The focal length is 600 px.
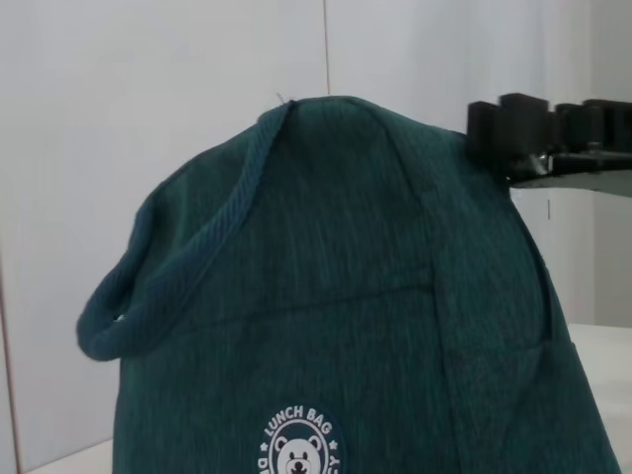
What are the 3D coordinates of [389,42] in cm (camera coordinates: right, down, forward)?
(9.7, -24.0, 73.7)

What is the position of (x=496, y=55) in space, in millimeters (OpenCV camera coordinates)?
(299, -295, 972)

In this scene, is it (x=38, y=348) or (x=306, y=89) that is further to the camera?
(x=306, y=89)

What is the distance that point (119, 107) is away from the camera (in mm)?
458

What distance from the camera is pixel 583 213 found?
1.337 metres

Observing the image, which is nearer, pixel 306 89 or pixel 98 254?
pixel 98 254

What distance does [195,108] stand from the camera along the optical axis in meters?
0.512

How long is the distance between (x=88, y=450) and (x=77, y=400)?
0.039m

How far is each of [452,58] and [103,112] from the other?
56.9 centimetres

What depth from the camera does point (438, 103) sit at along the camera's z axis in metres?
0.831

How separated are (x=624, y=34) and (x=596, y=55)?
70 mm

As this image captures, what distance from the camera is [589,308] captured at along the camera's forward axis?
1386mm

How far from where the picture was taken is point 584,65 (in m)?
1.333

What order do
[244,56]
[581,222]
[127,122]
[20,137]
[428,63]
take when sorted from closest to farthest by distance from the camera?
[20,137] < [127,122] < [244,56] < [428,63] < [581,222]

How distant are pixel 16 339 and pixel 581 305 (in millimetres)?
1235

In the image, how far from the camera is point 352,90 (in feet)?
2.240

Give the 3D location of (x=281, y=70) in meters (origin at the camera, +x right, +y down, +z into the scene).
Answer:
(-0.027, -0.166, 0.593)

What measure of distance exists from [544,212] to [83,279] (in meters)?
0.940

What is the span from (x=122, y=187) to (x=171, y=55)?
0.118m

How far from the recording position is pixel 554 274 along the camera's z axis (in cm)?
120.5

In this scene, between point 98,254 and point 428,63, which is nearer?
point 98,254

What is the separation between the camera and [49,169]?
1.367 feet

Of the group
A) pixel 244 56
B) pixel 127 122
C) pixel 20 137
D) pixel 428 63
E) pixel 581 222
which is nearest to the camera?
pixel 20 137
